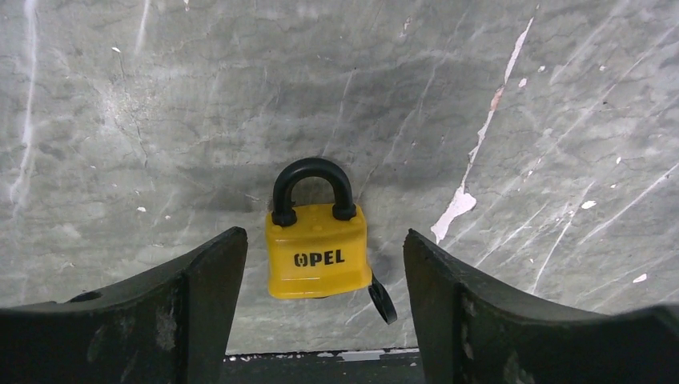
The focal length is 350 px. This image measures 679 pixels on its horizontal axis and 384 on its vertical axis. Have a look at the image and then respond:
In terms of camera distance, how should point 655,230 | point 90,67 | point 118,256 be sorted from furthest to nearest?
point 655,230
point 118,256
point 90,67

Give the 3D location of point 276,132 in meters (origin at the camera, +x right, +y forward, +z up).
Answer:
(-0.026, 0.143, 0.025)

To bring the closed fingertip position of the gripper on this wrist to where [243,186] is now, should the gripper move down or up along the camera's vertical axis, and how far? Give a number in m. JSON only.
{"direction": "up", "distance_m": 0.021}

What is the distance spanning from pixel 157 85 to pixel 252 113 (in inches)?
1.38

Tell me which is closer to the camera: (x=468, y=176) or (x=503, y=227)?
(x=468, y=176)

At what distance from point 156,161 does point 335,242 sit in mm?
82

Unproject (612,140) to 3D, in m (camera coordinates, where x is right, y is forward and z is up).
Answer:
(0.137, 0.171, 0.027)

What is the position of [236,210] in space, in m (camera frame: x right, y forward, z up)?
(-0.048, 0.162, -0.008)

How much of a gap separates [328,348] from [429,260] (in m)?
0.163

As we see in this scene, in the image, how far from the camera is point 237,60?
125mm

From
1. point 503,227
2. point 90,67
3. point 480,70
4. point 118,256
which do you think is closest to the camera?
point 90,67

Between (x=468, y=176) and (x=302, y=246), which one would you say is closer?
(x=302, y=246)

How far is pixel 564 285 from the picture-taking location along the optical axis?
9.33 inches

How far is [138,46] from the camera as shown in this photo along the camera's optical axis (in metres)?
0.117

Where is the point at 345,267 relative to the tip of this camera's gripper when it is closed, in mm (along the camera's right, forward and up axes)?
(9, 6, -15)

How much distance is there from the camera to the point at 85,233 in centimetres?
15.7

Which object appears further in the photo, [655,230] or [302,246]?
[655,230]

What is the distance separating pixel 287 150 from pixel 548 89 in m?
0.117

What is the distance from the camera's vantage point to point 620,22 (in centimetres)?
13.8

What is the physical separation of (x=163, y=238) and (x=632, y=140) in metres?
0.238

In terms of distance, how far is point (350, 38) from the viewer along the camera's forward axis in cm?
12.6

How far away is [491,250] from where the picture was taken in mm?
204

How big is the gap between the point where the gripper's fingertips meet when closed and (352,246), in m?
0.013

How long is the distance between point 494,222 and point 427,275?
0.103 m

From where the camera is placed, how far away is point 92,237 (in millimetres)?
158

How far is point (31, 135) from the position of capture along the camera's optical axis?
129mm

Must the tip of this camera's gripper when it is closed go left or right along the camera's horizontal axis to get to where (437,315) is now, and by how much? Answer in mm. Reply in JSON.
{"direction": "right", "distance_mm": 34}
